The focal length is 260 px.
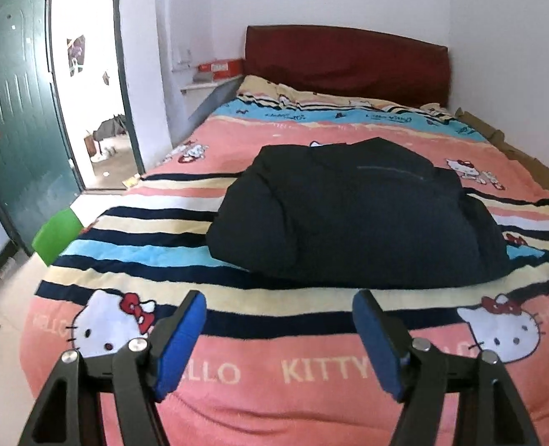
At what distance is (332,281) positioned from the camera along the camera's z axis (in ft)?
1.093

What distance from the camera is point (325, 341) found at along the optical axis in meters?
0.268

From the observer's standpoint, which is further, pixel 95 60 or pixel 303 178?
pixel 95 60

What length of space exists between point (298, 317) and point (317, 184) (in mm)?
188

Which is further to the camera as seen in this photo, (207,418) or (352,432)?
(207,418)

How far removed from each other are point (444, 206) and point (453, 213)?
22 millimetres

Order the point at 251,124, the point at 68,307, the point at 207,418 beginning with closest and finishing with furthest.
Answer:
1. the point at 207,418
2. the point at 68,307
3. the point at 251,124

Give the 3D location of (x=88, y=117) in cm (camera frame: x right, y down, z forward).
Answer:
(-205.5, -116.9, 210.4)

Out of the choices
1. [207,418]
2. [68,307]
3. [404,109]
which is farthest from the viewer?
[404,109]

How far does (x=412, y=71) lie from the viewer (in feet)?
4.390

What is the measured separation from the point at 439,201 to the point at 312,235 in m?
0.216

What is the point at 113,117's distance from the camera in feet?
6.623

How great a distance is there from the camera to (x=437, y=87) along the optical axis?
1355 millimetres

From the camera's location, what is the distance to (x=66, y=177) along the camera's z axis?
4.695ft

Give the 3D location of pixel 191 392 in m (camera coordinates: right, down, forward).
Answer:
(-0.092, 0.186, 0.226)

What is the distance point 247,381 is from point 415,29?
211.0cm

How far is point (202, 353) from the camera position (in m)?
0.261

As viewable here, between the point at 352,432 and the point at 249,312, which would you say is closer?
the point at 352,432

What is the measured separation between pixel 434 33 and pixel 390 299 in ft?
6.547

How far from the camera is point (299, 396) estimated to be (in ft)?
0.716

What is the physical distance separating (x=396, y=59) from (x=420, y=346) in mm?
1860

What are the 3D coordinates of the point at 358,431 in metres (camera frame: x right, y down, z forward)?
(0.082, 0.205, 0.180)

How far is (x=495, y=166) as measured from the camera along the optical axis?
0.761 m
